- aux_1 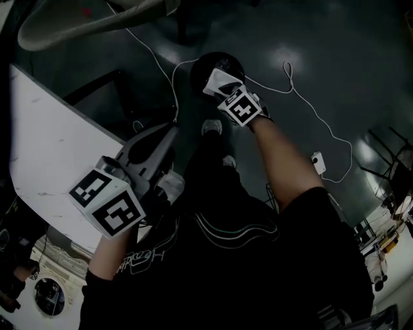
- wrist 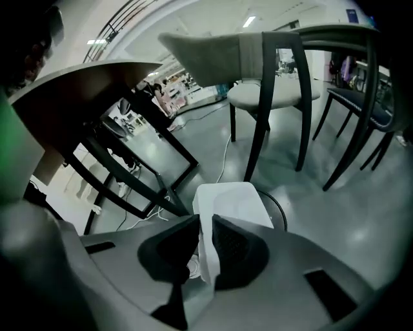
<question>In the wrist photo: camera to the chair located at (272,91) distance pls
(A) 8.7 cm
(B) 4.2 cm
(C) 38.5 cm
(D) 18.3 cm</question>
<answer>D</answer>
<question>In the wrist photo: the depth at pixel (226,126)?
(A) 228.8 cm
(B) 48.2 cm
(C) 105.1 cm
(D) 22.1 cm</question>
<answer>C</answer>
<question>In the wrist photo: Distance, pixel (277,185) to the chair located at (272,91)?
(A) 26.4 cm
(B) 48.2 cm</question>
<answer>B</answer>
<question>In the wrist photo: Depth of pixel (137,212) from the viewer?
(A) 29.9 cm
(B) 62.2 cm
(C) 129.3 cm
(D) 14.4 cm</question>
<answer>B</answer>
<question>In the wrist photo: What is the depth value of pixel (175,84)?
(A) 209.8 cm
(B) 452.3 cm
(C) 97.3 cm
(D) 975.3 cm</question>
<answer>A</answer>
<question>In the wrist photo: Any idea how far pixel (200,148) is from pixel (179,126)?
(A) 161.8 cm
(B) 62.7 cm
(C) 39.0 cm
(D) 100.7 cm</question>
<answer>D</answer>
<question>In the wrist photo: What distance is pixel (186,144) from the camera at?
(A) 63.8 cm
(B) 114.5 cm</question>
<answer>B</answer>
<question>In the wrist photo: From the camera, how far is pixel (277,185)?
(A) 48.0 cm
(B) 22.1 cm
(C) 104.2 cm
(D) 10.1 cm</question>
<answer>A</answer>
